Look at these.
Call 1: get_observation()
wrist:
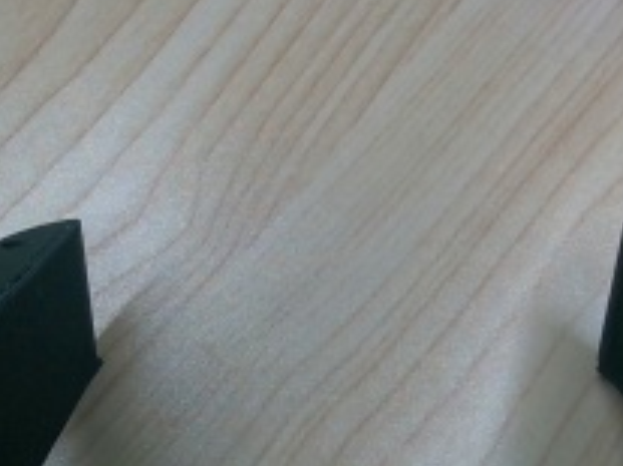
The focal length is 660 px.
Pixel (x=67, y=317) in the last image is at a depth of 83mm.
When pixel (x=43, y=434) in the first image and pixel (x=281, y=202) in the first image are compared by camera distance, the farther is pixel (x=281, y=202) in the first image.
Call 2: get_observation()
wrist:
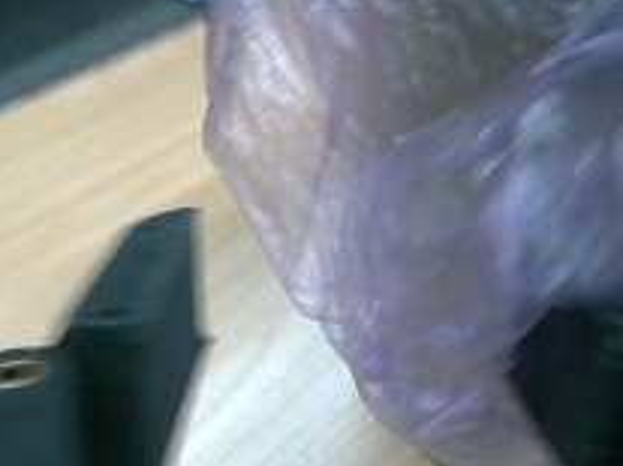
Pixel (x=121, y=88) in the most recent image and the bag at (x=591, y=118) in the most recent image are 379mm apart.
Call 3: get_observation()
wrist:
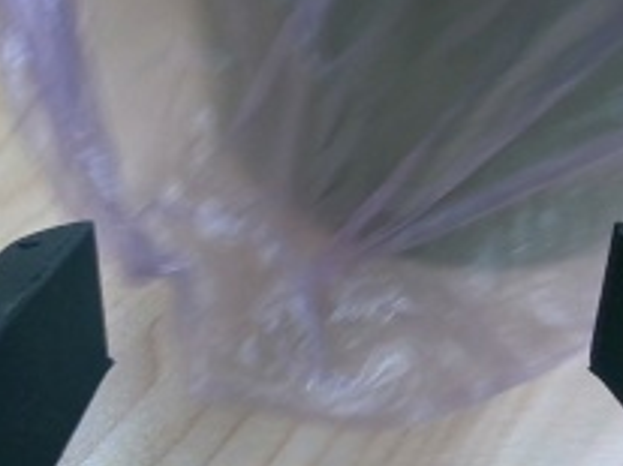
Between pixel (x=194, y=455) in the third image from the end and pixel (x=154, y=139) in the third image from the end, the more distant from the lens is pixel (x=154, y=139) in the third image from the end.
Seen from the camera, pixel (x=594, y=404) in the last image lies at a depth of 163mm.
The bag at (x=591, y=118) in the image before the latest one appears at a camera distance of 82mm.
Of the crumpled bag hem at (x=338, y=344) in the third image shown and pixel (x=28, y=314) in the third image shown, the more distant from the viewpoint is the crumpled bag hem at (x=338, y=344) in the third image shown.
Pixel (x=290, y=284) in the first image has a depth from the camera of 107mm.
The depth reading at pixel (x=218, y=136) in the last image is 212mm.
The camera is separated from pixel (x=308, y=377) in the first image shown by 100mm.
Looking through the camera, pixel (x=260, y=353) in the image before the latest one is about 277mm away.
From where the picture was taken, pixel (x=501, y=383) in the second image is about 97mm away.
